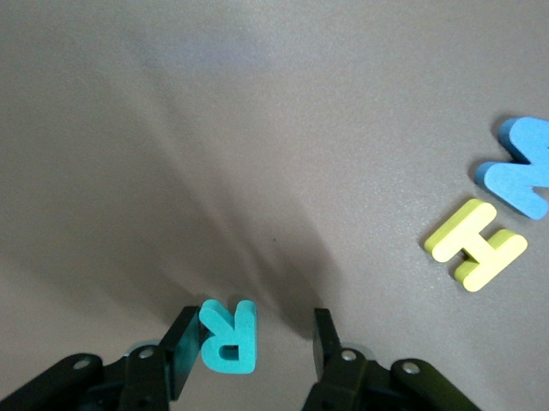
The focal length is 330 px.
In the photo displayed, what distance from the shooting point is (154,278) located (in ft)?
0.49

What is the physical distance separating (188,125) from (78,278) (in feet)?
0.29

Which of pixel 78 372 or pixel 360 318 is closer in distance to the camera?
pixel 78 372

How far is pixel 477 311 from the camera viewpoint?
152 millimetres

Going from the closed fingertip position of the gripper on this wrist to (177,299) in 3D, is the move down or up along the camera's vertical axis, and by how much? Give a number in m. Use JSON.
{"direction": "up", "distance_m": 0.021}

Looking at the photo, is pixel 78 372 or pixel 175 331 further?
pixel 175 331

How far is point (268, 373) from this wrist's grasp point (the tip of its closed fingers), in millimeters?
19

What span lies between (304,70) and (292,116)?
0.71 inches

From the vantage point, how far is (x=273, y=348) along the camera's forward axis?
15.8cm

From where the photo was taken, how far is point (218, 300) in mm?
153

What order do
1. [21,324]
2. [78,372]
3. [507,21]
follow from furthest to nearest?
[21,324], [507,21], [78,372]

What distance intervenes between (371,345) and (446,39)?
13.5 centimetres

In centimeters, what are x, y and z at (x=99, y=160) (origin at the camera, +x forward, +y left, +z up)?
(14.0, 7.5, 2.1)

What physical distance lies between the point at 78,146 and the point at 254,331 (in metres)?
0.11

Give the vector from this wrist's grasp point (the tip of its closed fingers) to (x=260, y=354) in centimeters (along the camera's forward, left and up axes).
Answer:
(-0.6, -0.2, -0.8)

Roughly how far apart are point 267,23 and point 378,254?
0.347ft

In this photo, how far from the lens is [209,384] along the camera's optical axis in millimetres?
163

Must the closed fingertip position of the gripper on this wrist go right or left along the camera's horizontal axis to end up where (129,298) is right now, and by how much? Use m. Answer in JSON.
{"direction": "left", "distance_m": 0.058}

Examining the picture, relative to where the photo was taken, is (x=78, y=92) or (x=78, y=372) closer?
(x=78, y=372)

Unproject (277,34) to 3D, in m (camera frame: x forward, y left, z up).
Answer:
(0.128, 0.000, 0.068)

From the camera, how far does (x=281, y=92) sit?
133 mm

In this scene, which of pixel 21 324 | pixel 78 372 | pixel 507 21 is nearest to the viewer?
pixel 78 372

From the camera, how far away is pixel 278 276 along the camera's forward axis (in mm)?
150

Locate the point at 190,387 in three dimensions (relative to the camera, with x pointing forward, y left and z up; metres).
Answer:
(0.163, 0.043, -0.088)

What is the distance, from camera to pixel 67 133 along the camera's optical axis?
0.14 metres

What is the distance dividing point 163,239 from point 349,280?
85mm

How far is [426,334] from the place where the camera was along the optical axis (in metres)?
0.15
